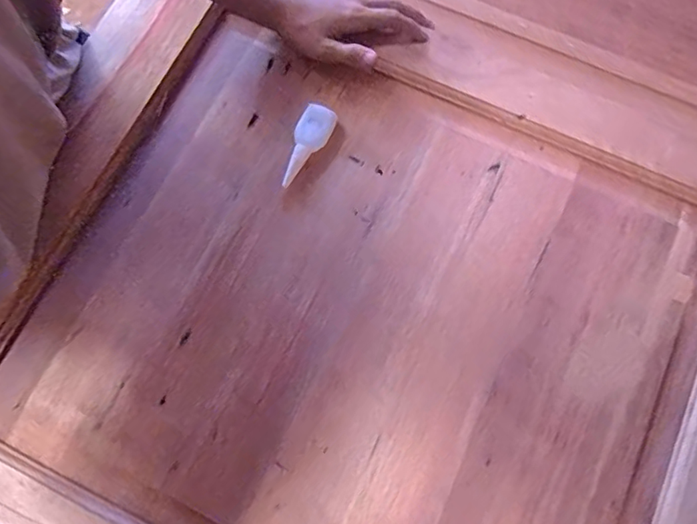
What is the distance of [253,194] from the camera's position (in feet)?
1.720

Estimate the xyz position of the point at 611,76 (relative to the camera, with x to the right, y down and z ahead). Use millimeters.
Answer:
(287, -203, 566)

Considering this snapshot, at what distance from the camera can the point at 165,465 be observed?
1.488 feet

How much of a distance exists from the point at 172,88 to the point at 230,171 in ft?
0.383

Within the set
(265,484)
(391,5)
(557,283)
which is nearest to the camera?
(265,484)

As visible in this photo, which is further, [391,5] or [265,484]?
[391,5]

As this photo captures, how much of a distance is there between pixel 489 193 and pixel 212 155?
288 mm

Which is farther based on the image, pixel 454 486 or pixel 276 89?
pixel 276 89

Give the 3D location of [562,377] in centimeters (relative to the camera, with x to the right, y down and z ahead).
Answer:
(19.9, 10.7, 48.1)

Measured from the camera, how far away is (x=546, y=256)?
1.672 feet

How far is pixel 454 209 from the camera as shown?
52.5cm

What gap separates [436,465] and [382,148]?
0.313 metres

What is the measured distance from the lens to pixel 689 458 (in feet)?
1.520

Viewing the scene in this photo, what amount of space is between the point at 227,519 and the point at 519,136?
1.529 ft

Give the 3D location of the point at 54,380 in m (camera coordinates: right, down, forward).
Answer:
(-0.271, 0.109, 0.477)

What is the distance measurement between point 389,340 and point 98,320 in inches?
10.83

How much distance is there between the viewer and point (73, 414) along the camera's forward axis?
47.2 cm

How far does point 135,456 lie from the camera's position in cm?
45.8

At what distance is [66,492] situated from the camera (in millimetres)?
451

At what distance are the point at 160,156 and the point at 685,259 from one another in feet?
1.759

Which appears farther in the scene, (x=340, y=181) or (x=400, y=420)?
(x=340, y=181)

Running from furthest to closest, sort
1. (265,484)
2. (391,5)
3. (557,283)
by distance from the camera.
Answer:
(391,5), (557,283), (265,484)

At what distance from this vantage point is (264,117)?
0.555 m
